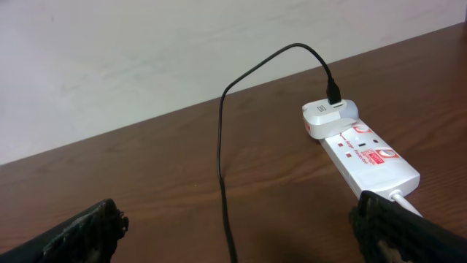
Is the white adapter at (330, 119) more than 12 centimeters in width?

No.

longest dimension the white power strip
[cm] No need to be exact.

My estimate is 11 centimeters.

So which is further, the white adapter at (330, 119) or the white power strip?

The white adapter is further.

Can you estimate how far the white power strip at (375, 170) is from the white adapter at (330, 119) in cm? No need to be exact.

I'd say 9 centimeters.

